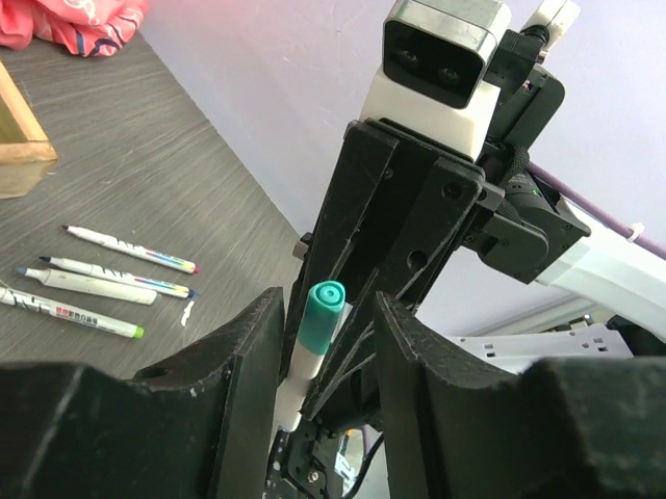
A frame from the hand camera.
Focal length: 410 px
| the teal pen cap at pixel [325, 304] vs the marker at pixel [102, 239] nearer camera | The teal pen cap |
